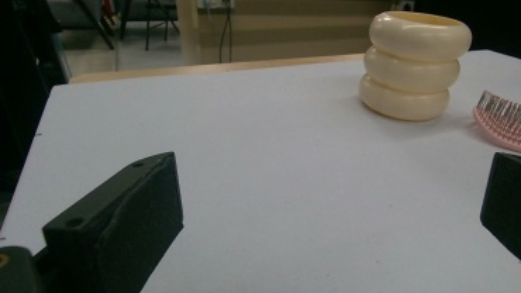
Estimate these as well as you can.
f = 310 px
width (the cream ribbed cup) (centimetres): 9.7
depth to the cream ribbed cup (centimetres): 28.8
